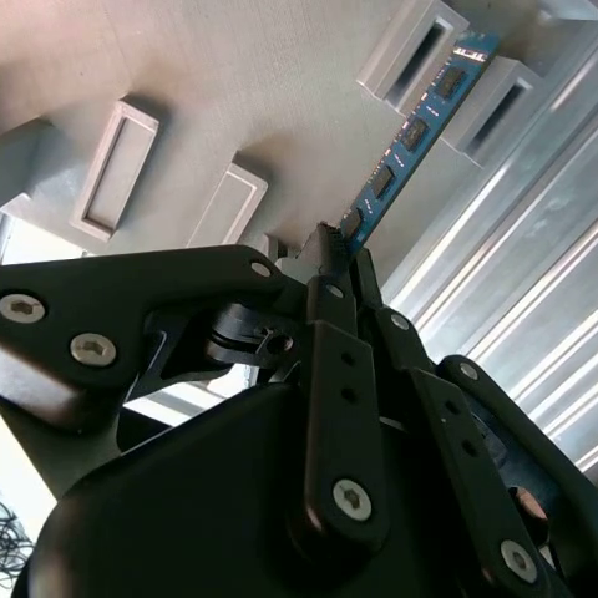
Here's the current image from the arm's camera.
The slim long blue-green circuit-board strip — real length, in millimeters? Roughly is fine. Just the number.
72

